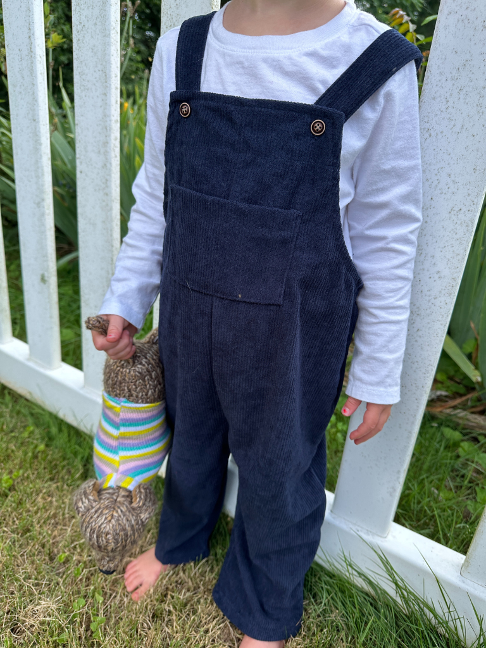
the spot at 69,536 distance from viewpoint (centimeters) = 96.5
